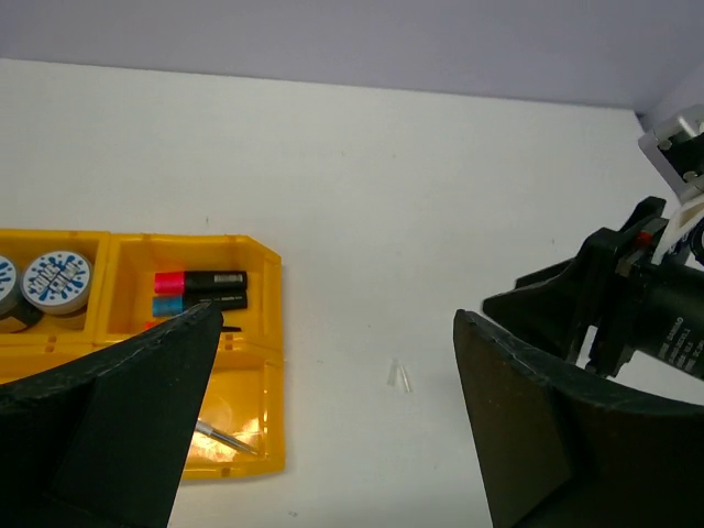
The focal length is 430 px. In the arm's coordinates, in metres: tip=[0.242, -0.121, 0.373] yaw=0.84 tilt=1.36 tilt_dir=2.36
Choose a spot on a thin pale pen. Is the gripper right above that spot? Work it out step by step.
Thin pale pen: pixel (226, 439)
Going straight down, the gripper lands at: (276, 427)
Gap right in the image ≈ -0.049 m
Gap up in the image ≈ -0.011 m
Image right, in the arm's axes = (cos(yaw), sin(yaw)) = (cos(0.84), sin(0.84)) = (0.667, 0.745)
Image up, in the arm's axes = (-sin(yaw), cos(yaw)) = (-0.745, 0.667)
Move = gap right × image right + gap up × image up = -0.049 × (0.667, 0.745) + (-0.011) × (-0.745, 0.667) = (-0.024, -0.044) m
Goal = tip + move = (0.242, -0.121) + (-0.024, -0.044) = (0.218, -0.165) m
Distance to move = √((-0.024)² + (-0.044)²) = 0.050 m
Lined up (within 0.02 m)? 0.050 ≥ 0.02, so no
